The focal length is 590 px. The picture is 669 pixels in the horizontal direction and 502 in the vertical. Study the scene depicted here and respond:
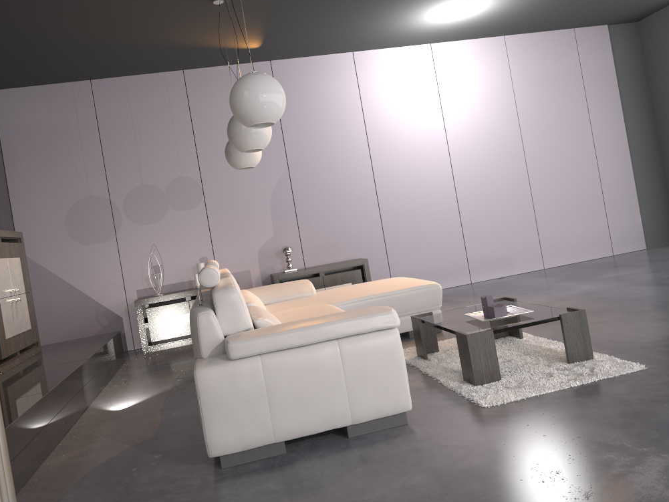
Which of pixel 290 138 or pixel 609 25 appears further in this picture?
pixel 609 25

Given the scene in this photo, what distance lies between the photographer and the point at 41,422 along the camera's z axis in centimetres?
318

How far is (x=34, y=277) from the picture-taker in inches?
249

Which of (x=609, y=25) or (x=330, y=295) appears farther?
(x=609, y=25)

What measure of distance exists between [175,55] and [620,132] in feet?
18.6

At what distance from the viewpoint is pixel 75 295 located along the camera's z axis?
21.0ft

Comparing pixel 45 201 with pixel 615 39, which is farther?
pixel 615 39

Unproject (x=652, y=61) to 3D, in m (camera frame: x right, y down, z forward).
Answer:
(4.18, -2.48, 7.67)

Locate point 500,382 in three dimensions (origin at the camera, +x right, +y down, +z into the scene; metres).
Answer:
(0.86, 0.68, 3.11)

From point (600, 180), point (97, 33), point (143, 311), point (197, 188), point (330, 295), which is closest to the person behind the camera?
point (330, 295)

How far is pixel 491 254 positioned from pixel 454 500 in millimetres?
5660

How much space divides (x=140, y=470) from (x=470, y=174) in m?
5.58

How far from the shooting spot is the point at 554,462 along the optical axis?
2.11m

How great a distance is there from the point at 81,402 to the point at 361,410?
7.52ft

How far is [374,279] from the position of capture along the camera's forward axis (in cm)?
705

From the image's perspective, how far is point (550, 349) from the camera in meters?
3.57

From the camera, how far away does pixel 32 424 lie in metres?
3.04

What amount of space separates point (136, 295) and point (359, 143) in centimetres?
309

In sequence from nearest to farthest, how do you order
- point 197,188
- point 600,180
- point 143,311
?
point 143,311, point 197,188, point 600,180

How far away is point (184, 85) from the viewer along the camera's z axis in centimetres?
662

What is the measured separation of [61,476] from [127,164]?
4304 millimetres

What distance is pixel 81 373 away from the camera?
4.13m

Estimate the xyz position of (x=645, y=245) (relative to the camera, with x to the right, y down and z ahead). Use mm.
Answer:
(4101, -72, 7792)
